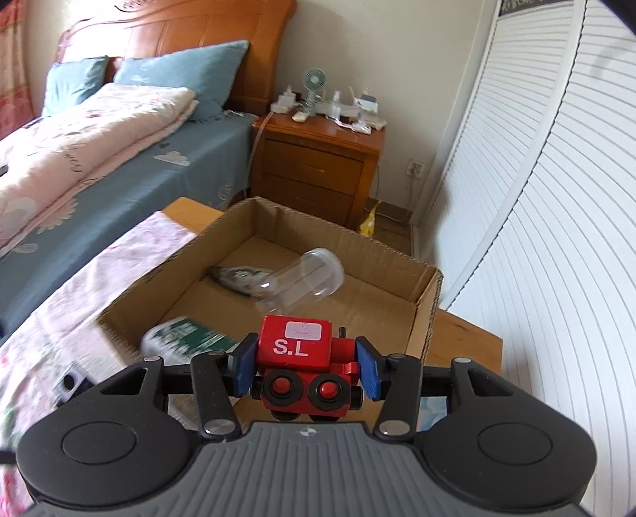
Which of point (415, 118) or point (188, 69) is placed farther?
point (415, 118)

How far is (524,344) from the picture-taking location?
0.39 meters

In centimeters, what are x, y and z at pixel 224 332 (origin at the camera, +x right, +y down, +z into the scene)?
(-8.4, 6.0, 29.1)

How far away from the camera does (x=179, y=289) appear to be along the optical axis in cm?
30.1

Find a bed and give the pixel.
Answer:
[80,139]

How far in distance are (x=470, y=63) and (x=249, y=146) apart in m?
1.02

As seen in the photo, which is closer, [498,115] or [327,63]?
[498,115]

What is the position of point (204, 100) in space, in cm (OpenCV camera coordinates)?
(-39.3, -66.0, 94.0)

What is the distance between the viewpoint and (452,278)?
850 millimetres

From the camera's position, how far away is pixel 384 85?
1093mm

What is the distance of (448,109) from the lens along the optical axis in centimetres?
107.7

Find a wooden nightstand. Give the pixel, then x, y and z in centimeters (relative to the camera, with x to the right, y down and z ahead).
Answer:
(318,159), at (4.1, -41.4, 102.6)

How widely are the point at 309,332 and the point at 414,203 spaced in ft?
4.87

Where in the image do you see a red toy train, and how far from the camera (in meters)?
(302,362), 0.121 meters

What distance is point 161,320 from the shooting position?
28.6cm

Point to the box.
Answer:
(425, 318)

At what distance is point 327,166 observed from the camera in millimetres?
1037

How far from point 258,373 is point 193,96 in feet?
3.68

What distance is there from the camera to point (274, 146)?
1.03m

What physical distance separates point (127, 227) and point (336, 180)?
751mm

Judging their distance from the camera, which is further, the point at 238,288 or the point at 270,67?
the point at 270,67
